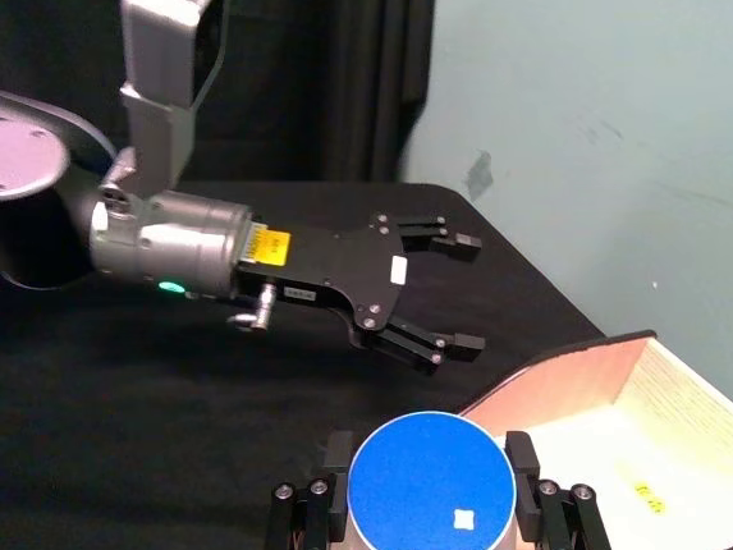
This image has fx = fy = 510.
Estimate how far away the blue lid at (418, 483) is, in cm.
14.3
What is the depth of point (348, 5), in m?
0.798
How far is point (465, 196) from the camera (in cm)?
79.1
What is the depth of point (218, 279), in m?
0.282
